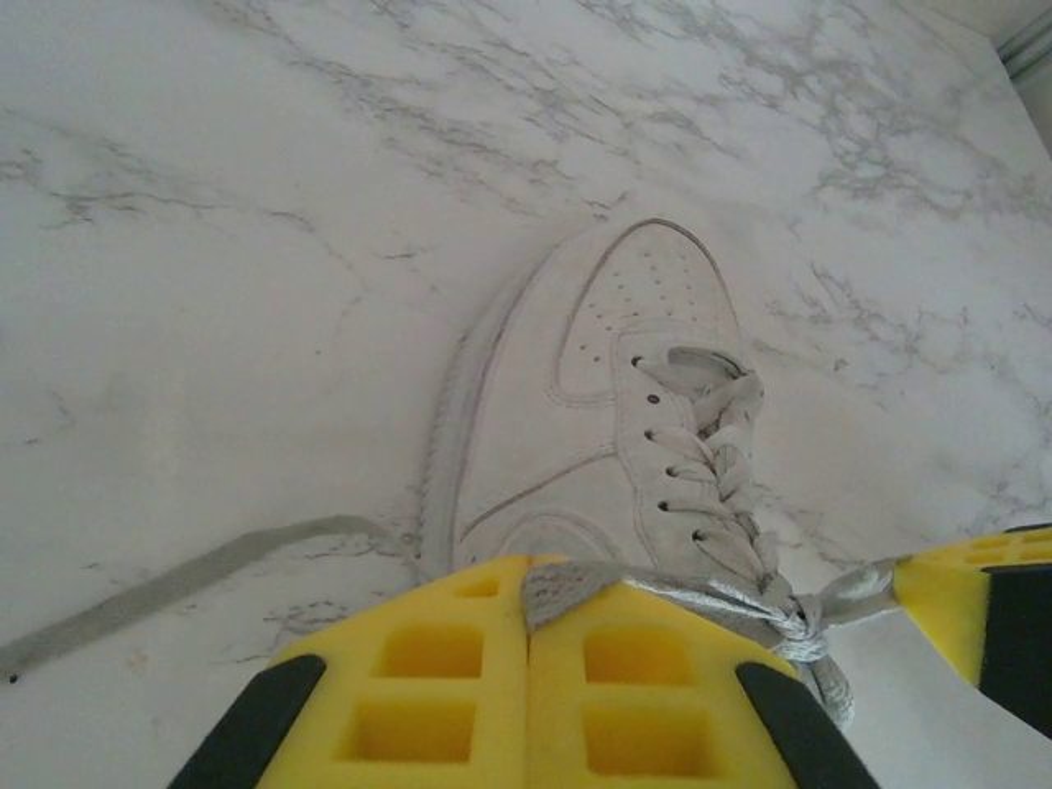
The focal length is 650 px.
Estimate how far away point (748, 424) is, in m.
0.20
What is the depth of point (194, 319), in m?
0.20
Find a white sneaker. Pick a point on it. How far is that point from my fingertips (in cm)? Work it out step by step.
Where the fingertips would meet: pixel (530, 592), depth ≈ 9.5 cm
White sneaker: pixel (600, 401), depth ≈ 19.1 cm
Forward = object depth - fingertip depth = 19.1 - 9.5 = 9.6 cm
Right of the fingertips ≈ 2.2 cm
Down from the fingertips ≈ -2.7 cm
Total distance = sqrt(forward^2 + right^2 + down^2) = sqrt(9.6^2 + 2.2^2 + (-2.7)^2) = 10.2 cm
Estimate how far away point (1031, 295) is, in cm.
48.4
